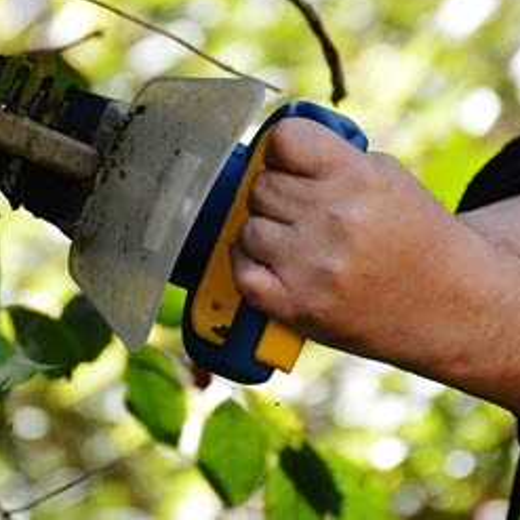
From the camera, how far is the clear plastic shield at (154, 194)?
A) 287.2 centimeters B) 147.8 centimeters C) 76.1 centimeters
B)
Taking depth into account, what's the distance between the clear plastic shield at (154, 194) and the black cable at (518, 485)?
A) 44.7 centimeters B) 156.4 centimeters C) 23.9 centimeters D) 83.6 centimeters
A)
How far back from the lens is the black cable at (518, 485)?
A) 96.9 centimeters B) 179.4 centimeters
B)
